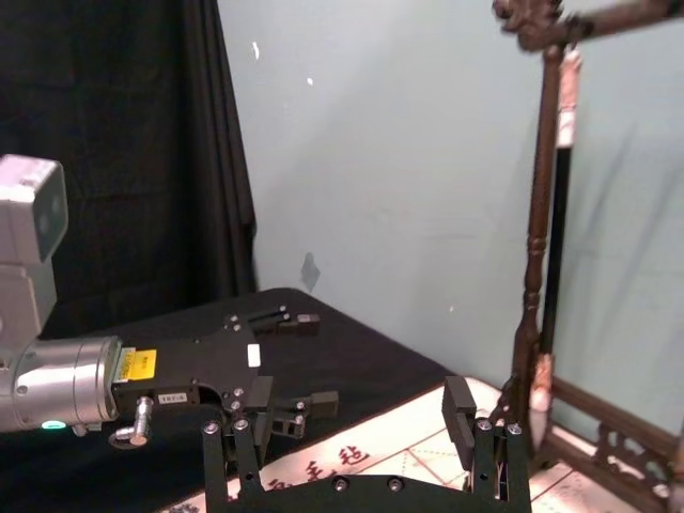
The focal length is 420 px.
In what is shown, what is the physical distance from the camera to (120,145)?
0.75 meters

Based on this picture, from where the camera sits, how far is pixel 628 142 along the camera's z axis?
1.102ft

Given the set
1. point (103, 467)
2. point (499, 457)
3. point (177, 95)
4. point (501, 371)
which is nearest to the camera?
point (499, 457)

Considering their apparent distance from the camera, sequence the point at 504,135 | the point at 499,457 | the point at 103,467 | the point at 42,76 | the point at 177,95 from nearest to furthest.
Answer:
1. the point at 499,457
2. the point at 103,467
3. the point at 504,135
4. the point at 42,76
5. the point at 177,95

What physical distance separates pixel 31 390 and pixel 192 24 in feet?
2.38

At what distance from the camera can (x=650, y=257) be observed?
338mm

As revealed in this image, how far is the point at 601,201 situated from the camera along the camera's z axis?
0.36m

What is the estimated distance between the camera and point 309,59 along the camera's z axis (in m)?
0.63

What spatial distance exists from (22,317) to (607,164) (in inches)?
17.04

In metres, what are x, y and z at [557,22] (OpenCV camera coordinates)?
(0.129, -0.142, 0.251)

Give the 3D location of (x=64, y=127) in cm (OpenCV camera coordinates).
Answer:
(-46.1, -21.6, 68.7)

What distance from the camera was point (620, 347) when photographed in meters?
0.37

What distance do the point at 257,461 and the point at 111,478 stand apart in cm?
30.7

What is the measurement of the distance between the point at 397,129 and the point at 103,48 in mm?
545

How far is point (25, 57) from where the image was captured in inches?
25.16

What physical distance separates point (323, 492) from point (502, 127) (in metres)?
0.40

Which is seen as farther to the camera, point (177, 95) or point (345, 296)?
point (177, 95)

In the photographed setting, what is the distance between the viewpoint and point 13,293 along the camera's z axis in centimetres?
21.6

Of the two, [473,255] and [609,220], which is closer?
[609,220]

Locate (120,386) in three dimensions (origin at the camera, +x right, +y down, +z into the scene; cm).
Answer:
(-14.4, 8.3, 26.9)

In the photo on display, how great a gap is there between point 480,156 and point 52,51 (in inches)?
26.84

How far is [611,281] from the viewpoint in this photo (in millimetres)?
366

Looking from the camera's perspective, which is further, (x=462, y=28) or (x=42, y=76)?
(x=42, y=76)
